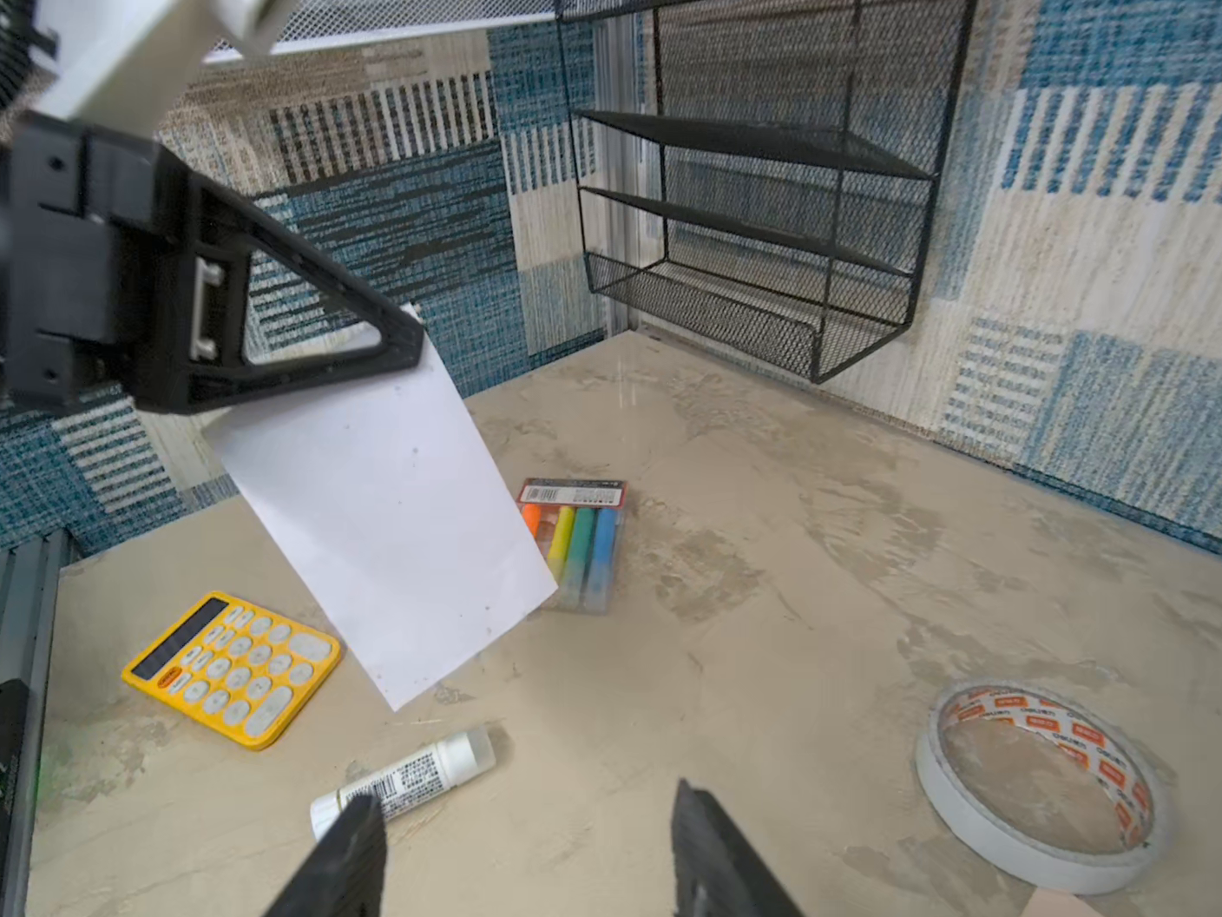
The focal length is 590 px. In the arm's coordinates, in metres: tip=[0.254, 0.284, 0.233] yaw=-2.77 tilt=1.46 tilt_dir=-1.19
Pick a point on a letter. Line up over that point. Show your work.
Letter: pixel (395, 524)
Going straight down, the gripper lands: below the image
Error right in the image ≈ -0.052 m
Error up in the image ≈ 0.128 m
Image right, in the arm's axes = (cos(yaw), sin(yaw)) = (cos(-2.77), sin(-2.77)) = (-0.932, -0.363)
Image up, in the arm's axes = (-sin(yaw), cos(yaw)) = (0.363, -0.932)
Move = error right * image right + error up * image up = -0.052 * (-0.932, -0.363) + 0.128 * (0.363, -0.932) = (0.095, -0.100) m
Goal = tip + move = (0.254, 0.284) + (0.095, -0.100) = (0.349, 0.184) m
Length of the move = sqrt(0.095^2 + (-0.100)^2) = 0.138 m
Lined up already (within 0.02 m)? 0.138 >= 0.02, so no
